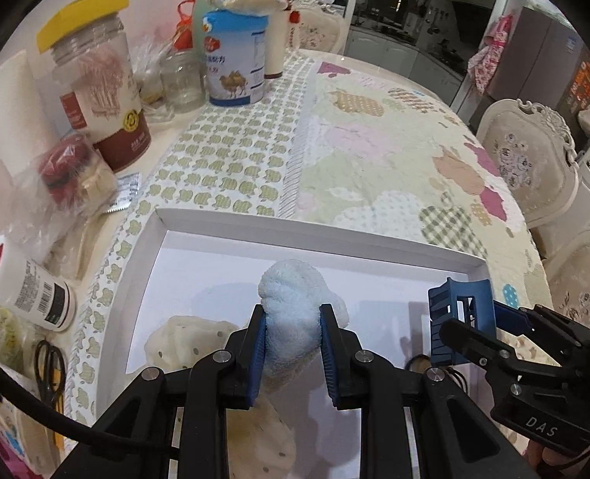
range delta point column 128, row 174 minus point column 369, row 384: 0.186 metres
camera distance difference point column 229, row 229 vs point column 130, row 262: 0.045 metres
camera-to-point column 444, row 262 distance: 0.208 metres
